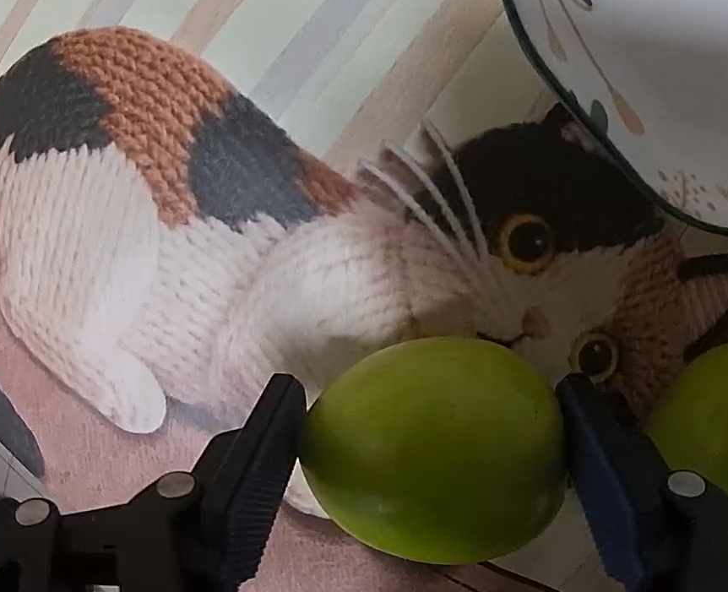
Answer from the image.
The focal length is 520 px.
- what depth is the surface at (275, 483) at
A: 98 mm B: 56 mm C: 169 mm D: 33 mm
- A
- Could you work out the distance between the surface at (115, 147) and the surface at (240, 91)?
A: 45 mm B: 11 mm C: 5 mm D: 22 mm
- A
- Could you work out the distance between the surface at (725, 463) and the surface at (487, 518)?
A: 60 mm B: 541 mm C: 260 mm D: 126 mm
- A
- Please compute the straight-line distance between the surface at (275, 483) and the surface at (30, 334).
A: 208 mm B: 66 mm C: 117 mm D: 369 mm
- C
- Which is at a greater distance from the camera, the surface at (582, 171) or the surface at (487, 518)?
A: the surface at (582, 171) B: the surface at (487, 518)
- A
